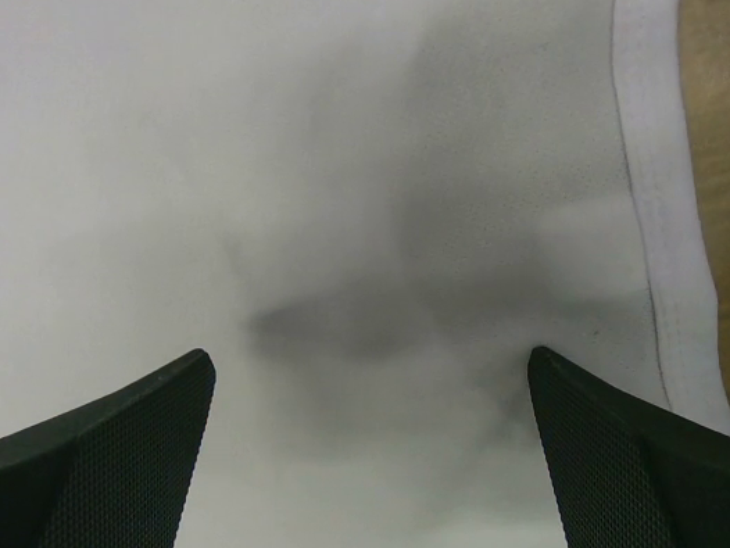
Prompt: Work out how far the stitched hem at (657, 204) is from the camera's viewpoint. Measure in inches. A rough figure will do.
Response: 5 in.

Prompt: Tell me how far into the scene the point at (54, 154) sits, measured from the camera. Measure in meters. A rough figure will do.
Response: 0.16 m.

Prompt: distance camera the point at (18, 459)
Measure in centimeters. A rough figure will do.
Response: 8 cm.

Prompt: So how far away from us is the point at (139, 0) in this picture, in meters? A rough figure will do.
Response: 0.15 m.

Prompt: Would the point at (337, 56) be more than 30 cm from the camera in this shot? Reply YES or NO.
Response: NO.

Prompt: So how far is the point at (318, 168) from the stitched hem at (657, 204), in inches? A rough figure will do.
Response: 3 in.

